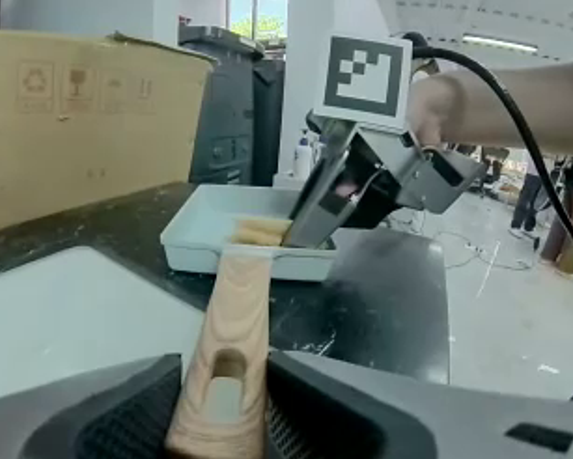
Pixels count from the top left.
From where the camera stands, is pixel column 124, row 15 or pixel column 366, row 84 closer? -> pixel column 366, row 84
Estimate the camera's range to pixel column 236, row 366. (Unit: cm) Round it. Number only. -> 11
Which object, pixel column 273, row 8 or pixel column 45, row 280, has more distance to the camera? -> pixel column 273, row 8
Give me the range from the camera to pixel column 84, row 152. (Unit: cm) Round it. Number only. -> 35
How far does pixel column 60, row 368 lie from the point of view of this shot (cm)? Round it. Number only. -> 14
how far away is pixel column 84, row 152 from pixel column 236, row 366
(Unit: cm) Round it. Number only. -> 41
